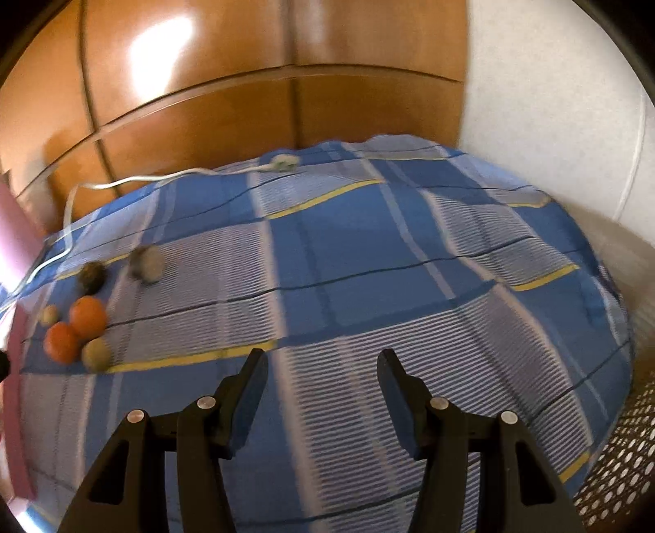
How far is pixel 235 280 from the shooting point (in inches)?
8.01

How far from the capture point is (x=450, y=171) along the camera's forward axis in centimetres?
34.6

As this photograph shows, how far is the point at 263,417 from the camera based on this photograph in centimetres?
12.5

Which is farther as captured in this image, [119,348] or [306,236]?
[306,236]

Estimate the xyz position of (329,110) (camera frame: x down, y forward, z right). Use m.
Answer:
(-0.325, 0.385, 0.014)

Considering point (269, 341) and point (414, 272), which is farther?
point (414, 272)

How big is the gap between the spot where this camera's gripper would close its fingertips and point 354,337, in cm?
3.8

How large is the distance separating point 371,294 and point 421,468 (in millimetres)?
125

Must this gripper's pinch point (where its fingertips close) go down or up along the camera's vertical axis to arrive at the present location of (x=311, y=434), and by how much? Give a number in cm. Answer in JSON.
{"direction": "down", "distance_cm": 4.2}

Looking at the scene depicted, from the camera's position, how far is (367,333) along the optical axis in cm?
16.2

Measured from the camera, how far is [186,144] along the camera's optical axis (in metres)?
0.36

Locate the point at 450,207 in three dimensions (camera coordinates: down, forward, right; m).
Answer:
(-0.078, 0.219, 0.128)

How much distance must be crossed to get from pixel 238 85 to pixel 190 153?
15.4 centimetres

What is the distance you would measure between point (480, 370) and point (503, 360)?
0.066ft

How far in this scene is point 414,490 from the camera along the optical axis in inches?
3.52

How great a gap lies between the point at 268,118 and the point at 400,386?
461 millimetres

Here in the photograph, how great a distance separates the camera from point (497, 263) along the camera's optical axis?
202 mm

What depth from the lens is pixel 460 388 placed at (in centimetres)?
12.9

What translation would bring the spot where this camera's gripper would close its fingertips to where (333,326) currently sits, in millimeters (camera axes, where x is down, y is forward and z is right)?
(-9, 38, 7)

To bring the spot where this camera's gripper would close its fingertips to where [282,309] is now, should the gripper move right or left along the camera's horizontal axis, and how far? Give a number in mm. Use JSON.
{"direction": "left", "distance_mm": 29}

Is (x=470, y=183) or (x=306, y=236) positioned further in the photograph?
(x=470, y=183)

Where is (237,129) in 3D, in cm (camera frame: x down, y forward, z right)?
(-28.1, 37.0, -15.2)

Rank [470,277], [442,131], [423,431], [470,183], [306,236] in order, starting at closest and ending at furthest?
1. [423,431]
2. [470,277]
3. [306,236]
4. [470,183]
5. [442,131]

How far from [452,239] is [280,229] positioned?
173 mm

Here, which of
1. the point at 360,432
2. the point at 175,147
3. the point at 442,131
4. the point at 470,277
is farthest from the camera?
the point at 442,131

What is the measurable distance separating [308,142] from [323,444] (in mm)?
475

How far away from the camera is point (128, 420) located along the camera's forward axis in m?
0.05
